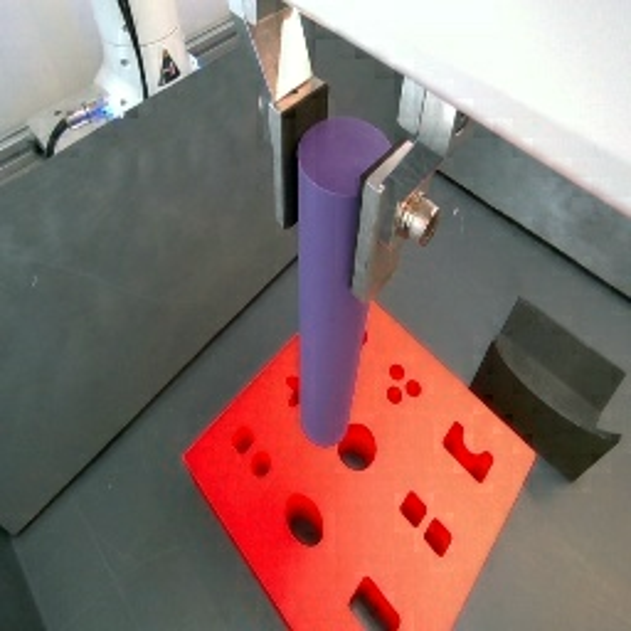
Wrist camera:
Distance of the long purple peg at pixel (x=329, y=297) from the lens?
Answer: Approximately 16.1 centimeters.
What's the z-distance of the red block at pixel (x=287, y=506) from the camera?
Answer: Approximately 33.7 centimeters.
Say whether the spot at (x=314, y=301) sits closer to the lens than the spot at (x=156, y=205) does. Yes or no?
Answer: Yes.
what depth is the spot at (x=619, y=420) at
Answer: Approximately 42.4 centimeters.
Identify the one closer to the camera: the spot at (x=444, y=274) or the spot at (x=264, y=410).
Answer: The spot at (x=264, y=410).
Find the distance between the long purple peg at pixel (x=329, y=297) and the red block at pixel (x=287, y=506).
Answer: Approximately 22.1 centimeters.
what is distance of the spot at (x=301, y=467) to the camera
Answer: Approximately 34.8 centimeters.
